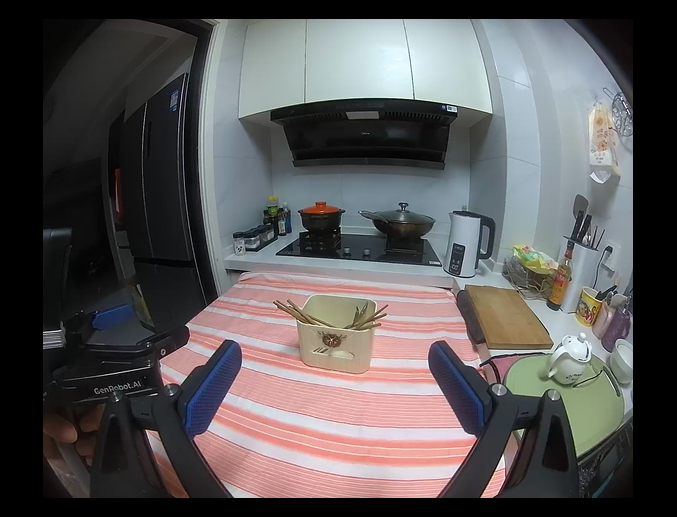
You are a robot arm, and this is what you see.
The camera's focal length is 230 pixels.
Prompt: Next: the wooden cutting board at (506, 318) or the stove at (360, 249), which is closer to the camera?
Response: The wooden cutting board

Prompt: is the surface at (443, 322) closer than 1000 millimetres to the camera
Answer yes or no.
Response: Yes

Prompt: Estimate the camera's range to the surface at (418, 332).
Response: About 583 millimetres

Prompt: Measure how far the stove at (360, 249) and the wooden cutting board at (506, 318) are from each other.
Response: About 739 millimetres

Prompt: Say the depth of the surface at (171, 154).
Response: About 797 millimetres

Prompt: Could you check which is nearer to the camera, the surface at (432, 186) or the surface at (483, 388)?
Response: The surface at (483, 388)

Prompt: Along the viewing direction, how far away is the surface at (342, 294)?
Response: About 793 millimetres

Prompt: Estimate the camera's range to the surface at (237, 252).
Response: About 1042 millimetres

